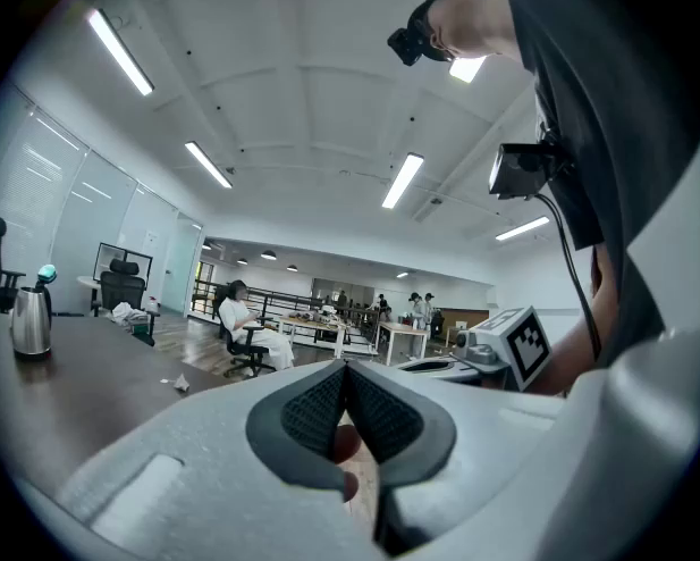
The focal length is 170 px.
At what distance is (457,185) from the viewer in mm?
2517

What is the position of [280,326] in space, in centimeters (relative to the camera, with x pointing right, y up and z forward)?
(-102.4, -68.5, 239.8)

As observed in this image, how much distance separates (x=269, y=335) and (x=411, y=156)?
104.90 inches

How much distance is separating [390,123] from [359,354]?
4.28 metres

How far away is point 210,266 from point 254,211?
2.56 m

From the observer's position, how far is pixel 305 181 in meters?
3.60

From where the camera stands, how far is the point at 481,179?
237.8cm

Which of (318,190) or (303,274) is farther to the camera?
(303,274)

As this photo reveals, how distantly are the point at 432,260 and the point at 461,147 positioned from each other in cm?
259.8

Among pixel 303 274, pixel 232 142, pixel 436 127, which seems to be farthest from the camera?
pixel 303 274

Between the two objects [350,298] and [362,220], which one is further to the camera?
[350,298]

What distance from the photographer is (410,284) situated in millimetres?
5272

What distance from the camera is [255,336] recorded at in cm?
176.6

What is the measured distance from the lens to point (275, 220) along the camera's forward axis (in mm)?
3827

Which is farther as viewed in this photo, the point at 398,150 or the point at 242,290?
the point at 398,150

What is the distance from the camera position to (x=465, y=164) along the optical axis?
6.870 ft

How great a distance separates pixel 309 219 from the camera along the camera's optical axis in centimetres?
390.1

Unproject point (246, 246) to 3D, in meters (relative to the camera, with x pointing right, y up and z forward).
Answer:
(-3.410, 1.104, 5.111)

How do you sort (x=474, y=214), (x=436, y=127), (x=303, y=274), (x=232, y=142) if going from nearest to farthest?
(x=436, y=127)
(x=232, y=142)
(x=474, y=214)
(x=303, y=274)

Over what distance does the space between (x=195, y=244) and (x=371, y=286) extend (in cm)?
500.8

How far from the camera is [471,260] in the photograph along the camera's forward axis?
410.8 centimetres

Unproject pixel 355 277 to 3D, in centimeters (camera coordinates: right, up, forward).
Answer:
(17.3, 8.8, 524.7)

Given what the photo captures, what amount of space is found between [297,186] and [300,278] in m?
2.67
